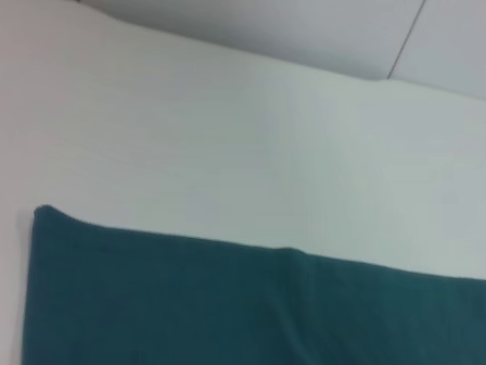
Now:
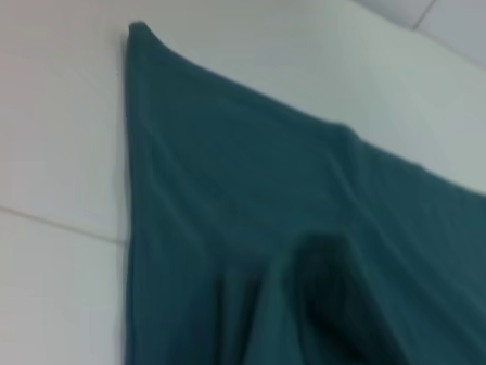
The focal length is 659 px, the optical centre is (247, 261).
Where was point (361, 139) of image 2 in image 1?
[312, 254]
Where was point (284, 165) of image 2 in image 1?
[214, 327]
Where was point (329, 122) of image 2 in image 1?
[270, 248]
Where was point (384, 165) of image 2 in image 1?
[339, 281]
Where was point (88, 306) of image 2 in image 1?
out of view
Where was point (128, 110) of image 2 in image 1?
[24, 324]
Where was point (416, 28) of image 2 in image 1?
[388, 77]
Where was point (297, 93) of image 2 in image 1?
[237, 218]
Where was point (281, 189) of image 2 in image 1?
[208, 362]
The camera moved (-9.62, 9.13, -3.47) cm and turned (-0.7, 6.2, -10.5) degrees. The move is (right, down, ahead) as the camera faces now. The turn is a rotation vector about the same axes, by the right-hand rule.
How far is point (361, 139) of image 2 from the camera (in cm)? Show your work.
In image 1: (312, 254)
Lens distortion: small
Corrected for the turn = (312, 254) rotated by (0.7, -6.2, 10.5) degrees = (242, 251)
Disparity in x = 242 − 361 = -119 px
Pixels from centre = 242 − 247 = -5 px
Depth = (focal length × move right − pixels from centre × move ahead) / disparity = (659 × (-9.62) − (-5) × (-3.47)) / (-119) = (-6339.58 − 17.35) / (-119) = -6356.93 / (-119) = 53.4 cm
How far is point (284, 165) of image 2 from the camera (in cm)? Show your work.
In image 1: (214, 327)
Lens distortion: small
Corrected for the turn = (214, 327) rotated by (0.7, -6.2, 10.5) degrees = (131, 306)
Disparity in x = 131 − 284 = -153 px
Pixels from centre = 131 − 247 = -116 px
Depth = (focal length × move right − pixels from centre × move ahead) / disparity = (659 × (-9.62) − (-116) × (-3.47)) / (-153) = (-6339.58 − 402.52) / (-153) = -6742.1 / (-153) = 44.1 cm
